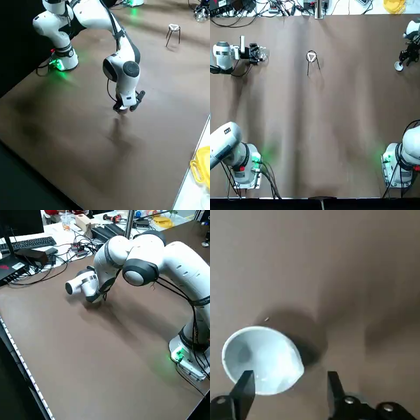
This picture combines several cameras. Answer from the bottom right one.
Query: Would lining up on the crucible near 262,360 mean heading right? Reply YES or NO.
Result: NO.
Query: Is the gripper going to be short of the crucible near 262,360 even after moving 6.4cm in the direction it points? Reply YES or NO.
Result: NO.
